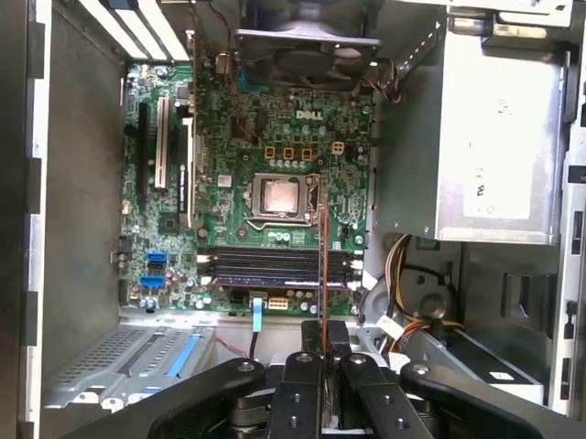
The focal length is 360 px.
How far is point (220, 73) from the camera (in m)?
0.346
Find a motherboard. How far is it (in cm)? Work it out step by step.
Pixel: (234, 164)
Opposite edges: (123, 182), (366, 192)
Span in pixels = sqrt((366 - 123)**2 + (192 - 182)**2) = 243 px
Physical span ~ 24.3 cm
Depth = focal length * physical span / span in pixels = 360 * 24.3 / 243 = 36.0 cm
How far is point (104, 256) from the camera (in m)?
0.332
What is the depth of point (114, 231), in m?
0.349
